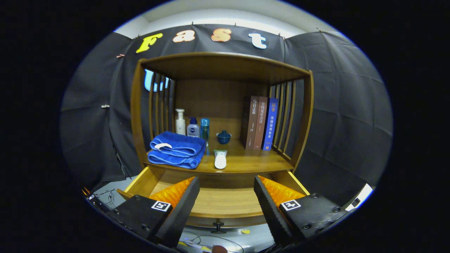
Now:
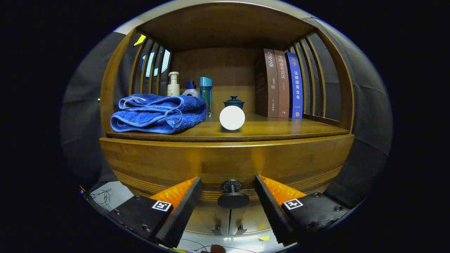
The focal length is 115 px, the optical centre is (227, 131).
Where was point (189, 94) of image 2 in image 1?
[192, 128]
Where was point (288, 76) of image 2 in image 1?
[264, 121]
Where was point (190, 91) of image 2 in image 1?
[193, 126]
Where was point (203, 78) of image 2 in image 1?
[203, 119]
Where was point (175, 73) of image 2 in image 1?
[182, 111]
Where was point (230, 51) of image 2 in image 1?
[226, 86]
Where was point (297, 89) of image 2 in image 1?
[270, 130]
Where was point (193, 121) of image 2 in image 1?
[200, 159]
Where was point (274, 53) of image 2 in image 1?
[258, 101]
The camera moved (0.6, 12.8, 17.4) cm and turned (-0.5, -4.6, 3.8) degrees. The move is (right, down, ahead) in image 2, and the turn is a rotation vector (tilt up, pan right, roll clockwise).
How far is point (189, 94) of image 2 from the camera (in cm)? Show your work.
Match in image 1: (192, 128)
Lens distortion: too large to triangulate
Depth by eye ~ 34.9 cm
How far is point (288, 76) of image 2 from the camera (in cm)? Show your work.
Match in image 1: (264, 121)
Lens distortion: too large to triangulate
Depth by eye ~ 28.2 cm
